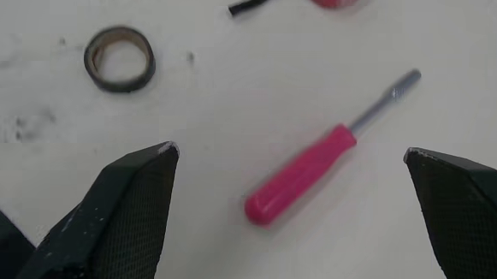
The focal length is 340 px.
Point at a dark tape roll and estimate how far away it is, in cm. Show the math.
Position in the image: (115, 34)
Edge pixels: (87, 71), (151, 49)
Span in pixels = √((151 - 87)² + (71 - 49)²) = 68 px
True span ≈ 4.0 cm
Distance from the camera = focal length × true span / span in pixels = 340 × 4.0 / 68 = 20.0 cm
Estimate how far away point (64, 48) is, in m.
0.205
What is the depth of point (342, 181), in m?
0.216
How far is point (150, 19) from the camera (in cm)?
22.2
